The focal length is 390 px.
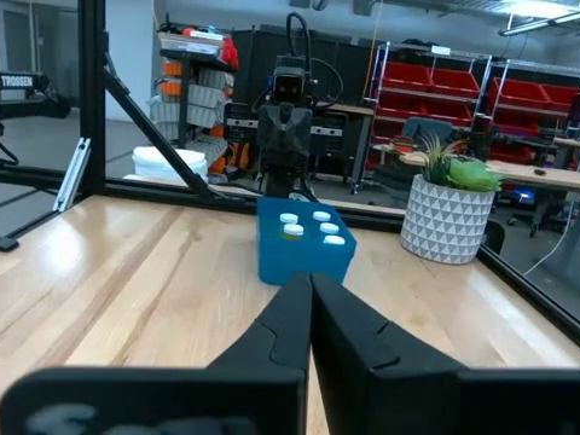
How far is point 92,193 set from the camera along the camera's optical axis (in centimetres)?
72.9

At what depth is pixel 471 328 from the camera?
0.472 m

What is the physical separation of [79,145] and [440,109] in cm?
407.5

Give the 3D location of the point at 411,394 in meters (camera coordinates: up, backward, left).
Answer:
(-0.020, -0.046, -0.014)

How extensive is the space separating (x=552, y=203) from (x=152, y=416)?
4.448m

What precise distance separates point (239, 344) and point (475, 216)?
0.643 metres

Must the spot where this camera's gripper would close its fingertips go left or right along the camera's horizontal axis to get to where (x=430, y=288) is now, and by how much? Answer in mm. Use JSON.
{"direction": "right", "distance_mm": 193}

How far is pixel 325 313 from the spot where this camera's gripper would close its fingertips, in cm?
2.8

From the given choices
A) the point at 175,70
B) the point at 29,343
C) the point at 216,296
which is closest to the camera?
the point at 29,343

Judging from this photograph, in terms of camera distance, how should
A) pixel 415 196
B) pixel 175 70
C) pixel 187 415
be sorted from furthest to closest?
1. pixel 175 70
2. pixel 415 196
3. pixel 187 415

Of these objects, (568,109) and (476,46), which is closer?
(568,109)

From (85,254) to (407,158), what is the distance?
235.1 cm

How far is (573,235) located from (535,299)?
120.36 inches

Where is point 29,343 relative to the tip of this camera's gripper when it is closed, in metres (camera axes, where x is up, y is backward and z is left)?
(-0.092, -0.219, 0.233)

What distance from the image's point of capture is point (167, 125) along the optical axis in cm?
278.6

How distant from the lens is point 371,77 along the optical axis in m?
4.285

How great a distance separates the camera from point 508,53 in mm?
4689

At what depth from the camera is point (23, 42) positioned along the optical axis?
4341mm

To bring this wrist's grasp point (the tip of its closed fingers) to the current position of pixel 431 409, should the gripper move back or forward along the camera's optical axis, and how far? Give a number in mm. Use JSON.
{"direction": "back", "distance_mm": 68}

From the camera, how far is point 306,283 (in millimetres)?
97

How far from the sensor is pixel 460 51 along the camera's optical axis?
14.961 ft

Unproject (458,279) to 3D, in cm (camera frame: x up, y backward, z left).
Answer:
(-9.4, -60.3, -25.4)

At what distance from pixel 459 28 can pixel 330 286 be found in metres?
5.466

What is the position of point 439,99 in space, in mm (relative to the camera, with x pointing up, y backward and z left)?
(1213, -4104, -1531)

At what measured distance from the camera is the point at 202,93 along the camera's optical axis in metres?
2.776

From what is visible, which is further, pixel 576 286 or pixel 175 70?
pixel 576 286

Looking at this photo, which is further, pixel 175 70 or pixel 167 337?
pixel 175 70
